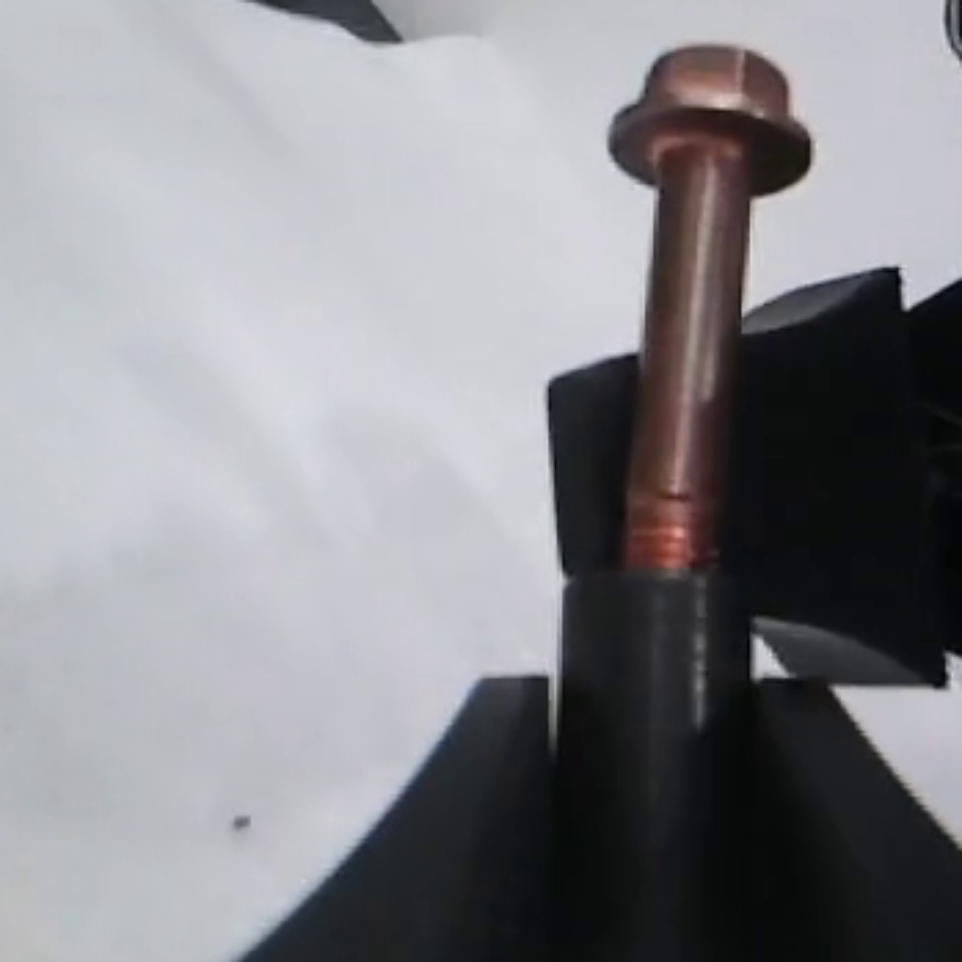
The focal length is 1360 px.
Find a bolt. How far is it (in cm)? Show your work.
Location: (693, 323)
Edge pixels: (707, 47), (722, 474)
Apparent size = sqrt((722 - 707)^2 + (474 - 47)^2) = 427 px
Actual size ≈ 3.6 cm
Distance from the camera = focal length * actual size / apparent size = 1360 * 3.6 / 427 = 11.5 cm
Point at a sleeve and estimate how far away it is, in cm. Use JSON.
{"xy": [646, 855], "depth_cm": 9.9}
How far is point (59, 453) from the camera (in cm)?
34.3
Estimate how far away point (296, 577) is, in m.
0.373
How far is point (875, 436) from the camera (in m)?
0.184
